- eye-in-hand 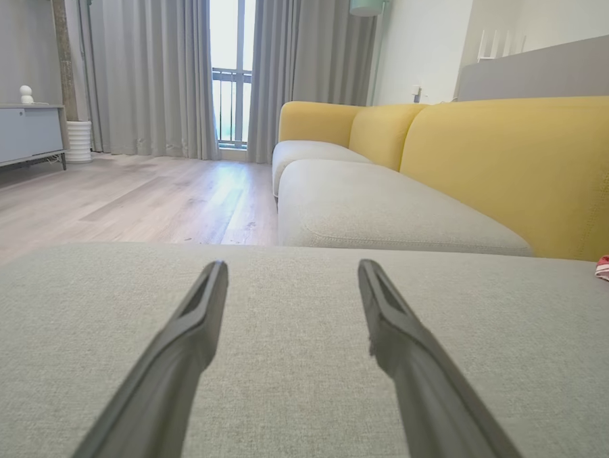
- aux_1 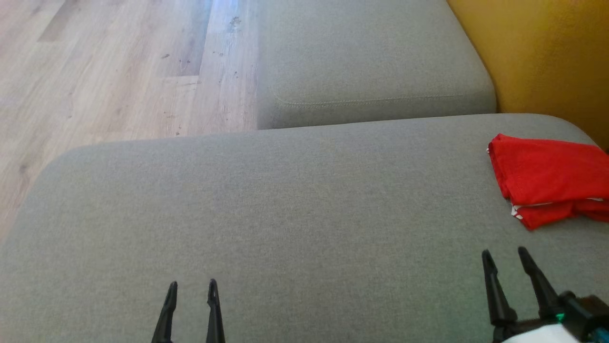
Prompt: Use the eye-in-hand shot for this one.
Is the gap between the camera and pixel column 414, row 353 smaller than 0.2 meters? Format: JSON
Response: {"answer": true}

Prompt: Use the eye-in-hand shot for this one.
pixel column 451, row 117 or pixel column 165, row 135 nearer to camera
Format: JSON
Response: {"answer": "pixel column 451, row 117"}

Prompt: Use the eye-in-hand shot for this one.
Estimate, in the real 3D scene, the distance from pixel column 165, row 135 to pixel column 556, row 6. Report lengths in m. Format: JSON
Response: {"answer_m": 3.38}

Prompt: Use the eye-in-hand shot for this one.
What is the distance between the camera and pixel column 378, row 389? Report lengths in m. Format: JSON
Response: {"answer_m": 0.24}

